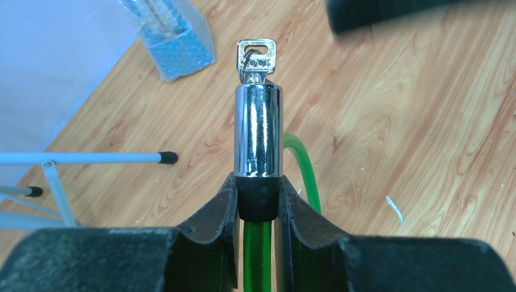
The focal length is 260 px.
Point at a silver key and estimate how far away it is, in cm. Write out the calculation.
Pixel: (255, 64)
Edge pixels: (237, 61), (275, 61)
Size in pixels = 275 − 237 = 38 px
Actual size ≈ 1.7 cm
Depth = focal length × actual size / size in pixels = 260 × 1.7 / 38 = 11.6 cm
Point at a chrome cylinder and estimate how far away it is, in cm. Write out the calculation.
Pixel: (258, 103)
Edge pixels: (258, 83), (258, 177)
Size in pixels = 177 − 83 = 94 px
Actual size ≈ 3.9 cm
Depth = focal length × actual size / size in pixels = 260 × 3.9 / 94 = 10.8 cm
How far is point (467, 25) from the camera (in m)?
0.331
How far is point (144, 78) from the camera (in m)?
0.507
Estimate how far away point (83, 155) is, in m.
0.307
